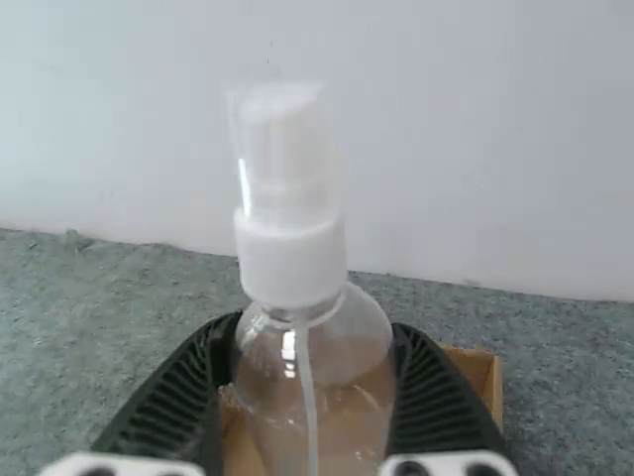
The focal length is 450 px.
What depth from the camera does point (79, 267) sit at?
1.508 feet

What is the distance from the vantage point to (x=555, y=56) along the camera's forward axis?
0.326 meters

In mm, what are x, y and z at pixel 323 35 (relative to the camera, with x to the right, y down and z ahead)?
(8, -153, 345)

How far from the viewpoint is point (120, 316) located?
15.30 inches

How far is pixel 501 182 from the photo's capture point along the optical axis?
14.86 inches

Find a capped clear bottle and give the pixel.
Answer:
(289, 262)

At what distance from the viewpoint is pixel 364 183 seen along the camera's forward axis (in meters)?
0.405

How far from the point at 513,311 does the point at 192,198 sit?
12.46 inches

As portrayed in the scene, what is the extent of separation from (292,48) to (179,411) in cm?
32.2

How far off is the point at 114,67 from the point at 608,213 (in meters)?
0.435

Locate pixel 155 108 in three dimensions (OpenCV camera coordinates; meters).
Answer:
(-0.142, -0.114, 0.405)

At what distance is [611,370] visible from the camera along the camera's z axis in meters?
0.325

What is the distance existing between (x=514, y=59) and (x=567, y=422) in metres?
0.257

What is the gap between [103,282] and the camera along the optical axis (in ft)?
1.423

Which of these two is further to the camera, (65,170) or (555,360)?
(65,170)

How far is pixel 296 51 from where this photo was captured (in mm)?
355
